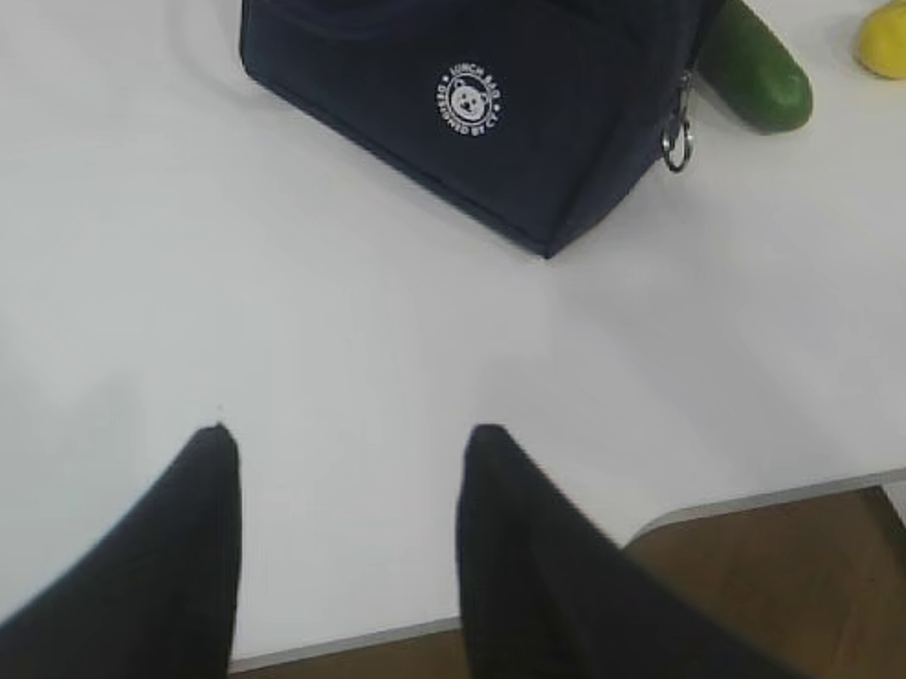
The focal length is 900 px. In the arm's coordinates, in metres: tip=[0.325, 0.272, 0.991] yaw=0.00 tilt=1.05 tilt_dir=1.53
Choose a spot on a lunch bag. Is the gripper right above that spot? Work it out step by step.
Lunch bag: pixel (479, 26)
Spot straight below the gripper: below the picture
Offset right in the picture ~ 0.065 m
Offset up in the picture ~ 0.267 m
Picture right, in the arm's axes = (cos(yaw), sin(yaw)) = (cos(0.00), sin(0.00)) = (1.000, 0.000)
Picture up, in the arm's axes = (-sin(yaw), cos(yaw)) = (0.000, 1.000)
Move = offset right * picture right + offset up * picture up = 0.065 * (1.000, 0.000) + 0.267 * (0.000, 1.000) = (0.065, 0.267) m
Target = tip + move = (0.325, 0.272) + (0.065, 0.267) = (0.390, 0.539) m
Distance to move = sqrt(0.065**2 + 0.267**2) = 0.275 m
Lined up (within 0.02 m)? 0.275 >= 0.02, so no
